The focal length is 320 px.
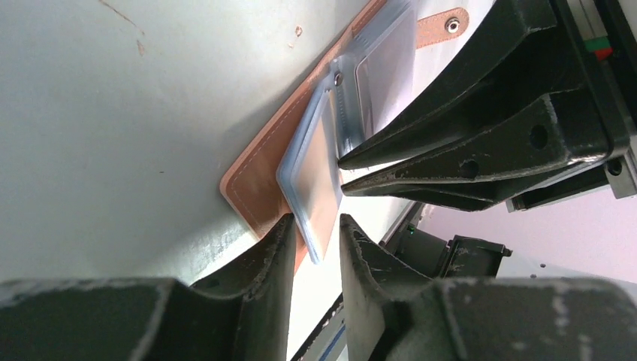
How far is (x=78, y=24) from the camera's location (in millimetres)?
66

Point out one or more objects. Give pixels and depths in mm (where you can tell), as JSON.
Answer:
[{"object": "card holder", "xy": [254, 188], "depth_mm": 133}, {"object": "clear plastic sleeve", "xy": [309, 177]}]

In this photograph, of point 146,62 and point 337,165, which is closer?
point 146,62

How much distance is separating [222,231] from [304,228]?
0.131 feet

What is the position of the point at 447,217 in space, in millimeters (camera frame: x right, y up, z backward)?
(303, -85, -766)

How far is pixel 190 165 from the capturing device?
0.340ft

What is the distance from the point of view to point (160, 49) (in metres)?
0.082

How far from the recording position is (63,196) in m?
0.075

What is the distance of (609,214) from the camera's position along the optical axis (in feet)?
1.917

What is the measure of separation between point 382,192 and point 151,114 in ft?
0.431

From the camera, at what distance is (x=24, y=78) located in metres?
0.062

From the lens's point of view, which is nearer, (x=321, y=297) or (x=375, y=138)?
(x=375, y=138)

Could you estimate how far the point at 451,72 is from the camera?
138 mm

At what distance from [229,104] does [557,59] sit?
0.110 meters

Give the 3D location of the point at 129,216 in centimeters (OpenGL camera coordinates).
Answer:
(-5.4, -1.0, -9.1)

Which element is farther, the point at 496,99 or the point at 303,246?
the point at 303,246

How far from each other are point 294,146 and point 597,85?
10.1cm

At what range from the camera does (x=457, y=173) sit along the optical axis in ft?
0.447
